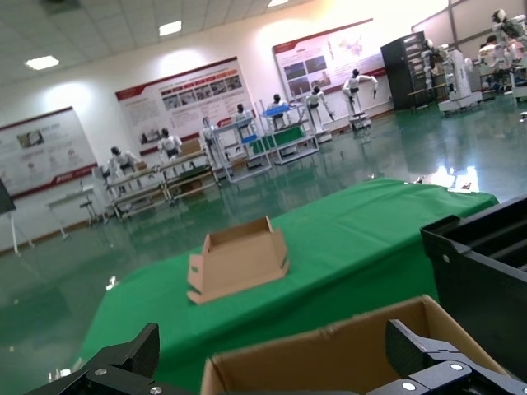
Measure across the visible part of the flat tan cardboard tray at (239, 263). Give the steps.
Physical size ≈ 29.5 cm
Edges: (188, 274), (284, 243)
Size in the image = √((284 - 188)² + (274 - 243)²) = 101 px
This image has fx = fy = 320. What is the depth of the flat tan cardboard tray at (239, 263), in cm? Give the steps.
Distance from the camera = focal length · physical size / size in the image = 320 · 29.5 / 101 = 93.5 cm
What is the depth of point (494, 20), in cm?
485.0
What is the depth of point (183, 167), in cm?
711.4
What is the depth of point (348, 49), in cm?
874.2
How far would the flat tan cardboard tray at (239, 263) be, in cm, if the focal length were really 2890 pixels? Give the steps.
Distance from the camera = focal length · physical size / size in the image = 2890 · 29.5 / 101 = 844.1 cm
